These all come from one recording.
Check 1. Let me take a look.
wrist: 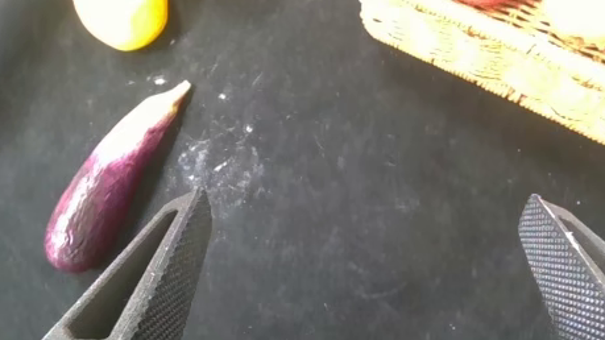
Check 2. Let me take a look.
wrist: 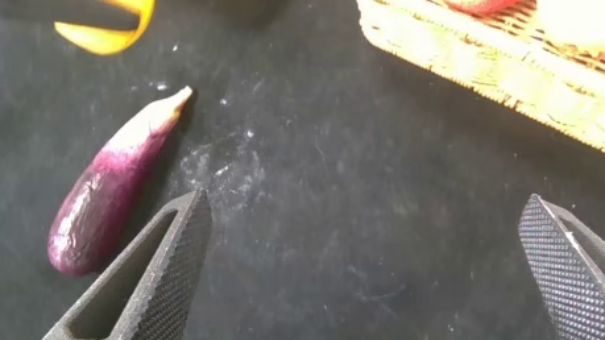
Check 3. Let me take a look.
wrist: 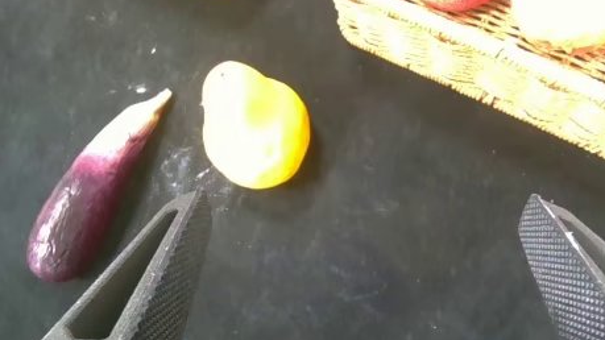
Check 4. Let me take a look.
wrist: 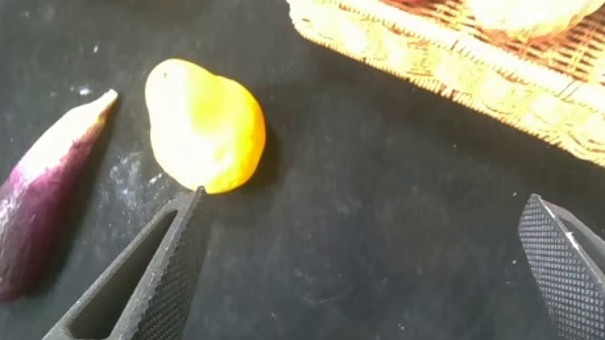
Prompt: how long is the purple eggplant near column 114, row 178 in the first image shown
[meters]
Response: Roughly 0.149 m

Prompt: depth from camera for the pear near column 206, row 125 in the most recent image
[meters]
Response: Roughly 0.244 m

